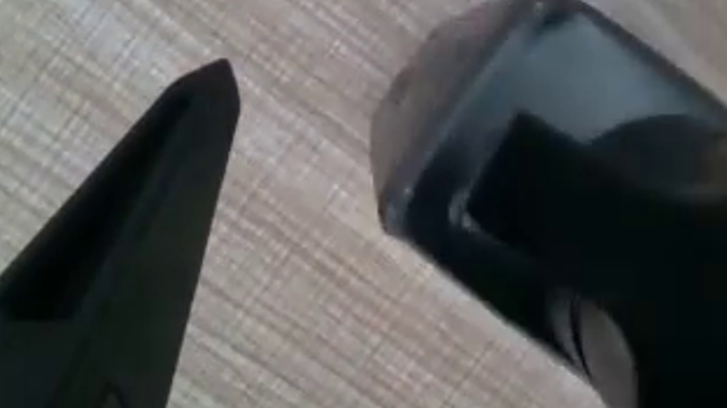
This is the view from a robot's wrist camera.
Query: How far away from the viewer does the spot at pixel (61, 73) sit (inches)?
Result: Roughly 7 inches.
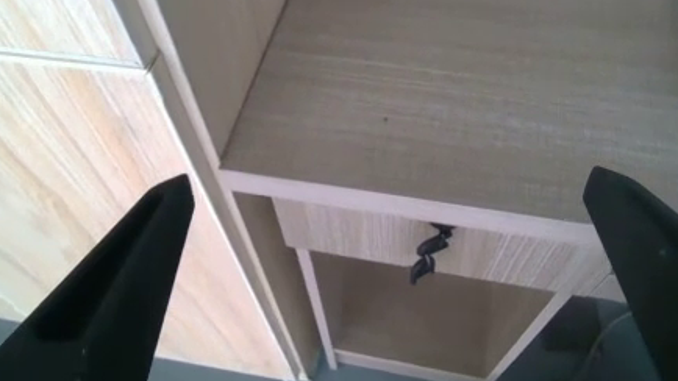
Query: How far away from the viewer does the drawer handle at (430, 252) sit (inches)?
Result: Roughly 15 inches.
